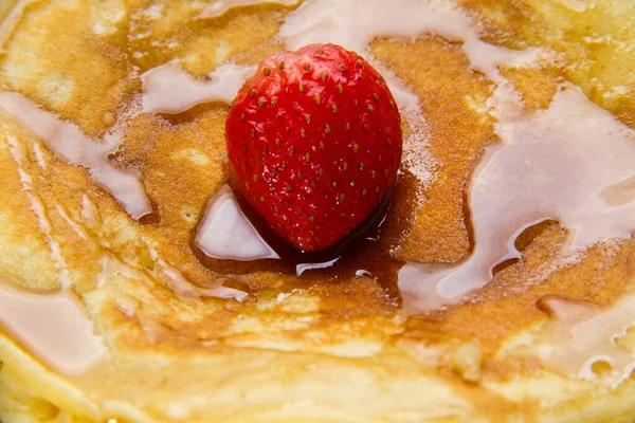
the red strawberry located at (314, 144) physical width (millimetres) ... 26
